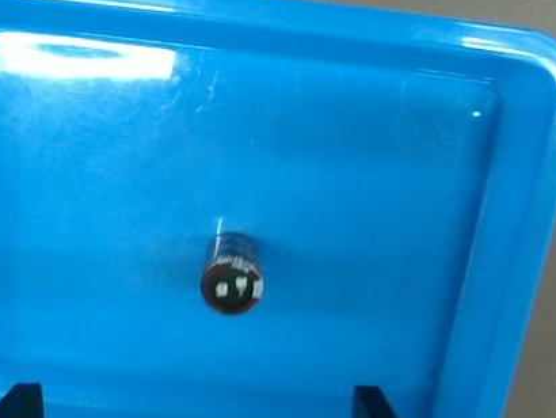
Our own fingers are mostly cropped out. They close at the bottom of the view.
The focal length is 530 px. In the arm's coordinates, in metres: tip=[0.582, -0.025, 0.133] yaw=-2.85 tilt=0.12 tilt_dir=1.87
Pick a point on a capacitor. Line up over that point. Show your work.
Capacitor: pixel (233, 273)
Going straight down, the gripper lands at: (209, 308)
Offset right in the picture ≈ 0.012 m
Offset up in the picture ≈ 0.017 m
Picture right, in the arm's axes = (cos(yaw), sin(yaw)) = (cos(-2.85), sin(-2.85)) = (-0.958, -0.287)
Picture up, in the arm's axes = (-sin(yaw), cos(yaw)) = (0.287, -0.958)
Move = offset right * picture right + offset up * picture up = 0.012 * (-0.958, -0.287) + 0.017 * (0.287, -0.958) = (-0.007, -0.020) m
Target = tip + move = (0.582, -0.025) + (-0.007, -0.020) = (0.575, -0.045) m
Distance to move = sqrt((-0.007)^2 + (-0.020)^2) = 0.021 m
Lined up already (within 0.02 m)? 0.021 >= 0.02, so no
